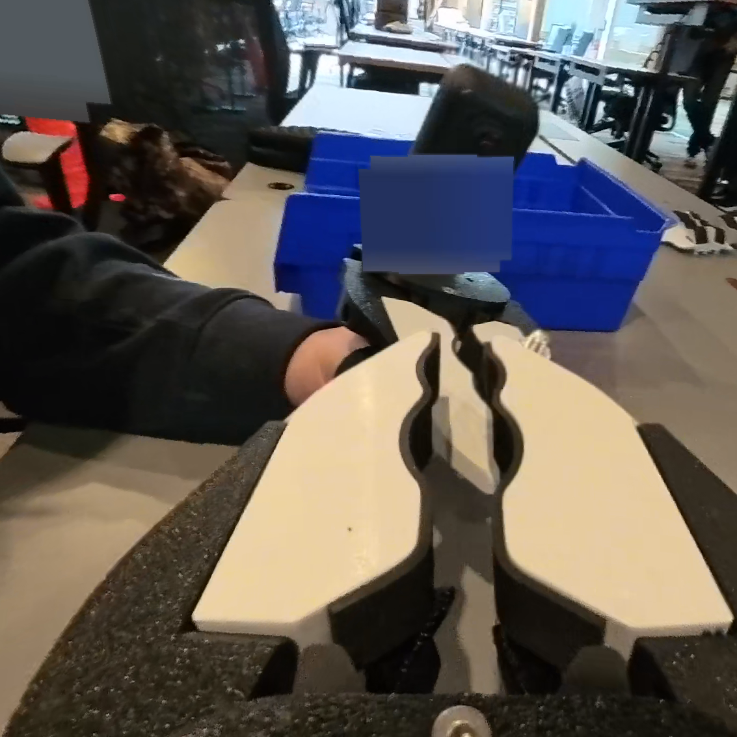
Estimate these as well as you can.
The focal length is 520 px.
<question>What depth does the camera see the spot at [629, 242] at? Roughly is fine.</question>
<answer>37 cm.</answer>
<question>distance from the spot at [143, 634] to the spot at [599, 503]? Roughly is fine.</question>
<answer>6 cm.</answer>
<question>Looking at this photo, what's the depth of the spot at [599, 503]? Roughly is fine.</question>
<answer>7 cm.</answer>
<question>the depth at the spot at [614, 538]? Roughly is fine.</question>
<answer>7 cm.</answer>
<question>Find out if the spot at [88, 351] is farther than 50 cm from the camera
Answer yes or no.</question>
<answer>No.</answer>
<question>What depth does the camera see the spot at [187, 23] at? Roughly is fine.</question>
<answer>135 cm.</answer>
